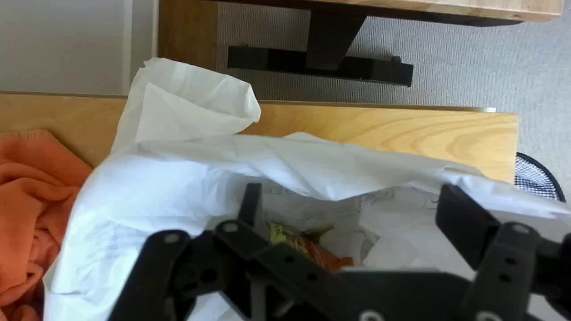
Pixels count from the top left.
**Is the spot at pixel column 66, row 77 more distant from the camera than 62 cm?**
Yes

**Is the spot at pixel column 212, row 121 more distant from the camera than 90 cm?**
No

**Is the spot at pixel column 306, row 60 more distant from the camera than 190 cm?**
No

